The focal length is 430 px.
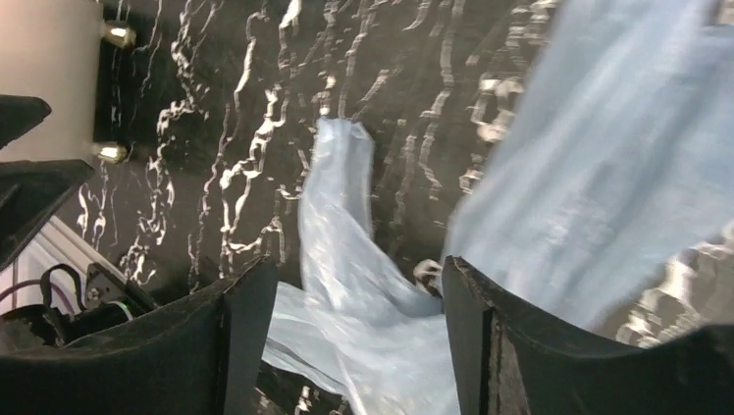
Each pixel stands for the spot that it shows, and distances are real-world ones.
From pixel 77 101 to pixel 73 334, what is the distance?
24.3 centimetres

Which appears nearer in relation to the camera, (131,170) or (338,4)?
(338,4)

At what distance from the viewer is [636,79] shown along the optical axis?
0.736 feet

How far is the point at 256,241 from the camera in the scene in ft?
1.308

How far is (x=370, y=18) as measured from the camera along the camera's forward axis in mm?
310

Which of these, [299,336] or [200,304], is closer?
[200,304]

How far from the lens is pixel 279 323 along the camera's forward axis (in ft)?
1.127

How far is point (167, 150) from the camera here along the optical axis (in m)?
0.451

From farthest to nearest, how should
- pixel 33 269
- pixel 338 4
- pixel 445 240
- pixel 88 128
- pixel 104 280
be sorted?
pixel 33 269
pixel 104 280
pixel 88 128
pixel 338 4
pixel 445 240

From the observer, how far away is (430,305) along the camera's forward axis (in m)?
0.252

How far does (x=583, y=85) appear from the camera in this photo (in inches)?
9.25

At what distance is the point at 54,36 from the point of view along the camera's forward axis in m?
0.375

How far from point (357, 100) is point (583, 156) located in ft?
0.550

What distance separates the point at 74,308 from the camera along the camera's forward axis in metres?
0.589

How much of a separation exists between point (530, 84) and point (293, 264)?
0.239 meters

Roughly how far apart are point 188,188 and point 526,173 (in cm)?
34.7

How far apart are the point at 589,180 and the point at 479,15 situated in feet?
0.421

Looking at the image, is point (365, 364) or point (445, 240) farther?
point (445, 240)

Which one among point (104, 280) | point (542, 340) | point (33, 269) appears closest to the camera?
point (542, 340)

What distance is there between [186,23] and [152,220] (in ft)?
0.700

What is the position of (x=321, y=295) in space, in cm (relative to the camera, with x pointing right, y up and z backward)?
(-2.8, -5.5, -26.7)

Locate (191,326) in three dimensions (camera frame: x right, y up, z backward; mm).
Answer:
(-35, -24, -85)

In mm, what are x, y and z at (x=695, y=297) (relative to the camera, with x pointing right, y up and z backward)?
(182, -50, -227)
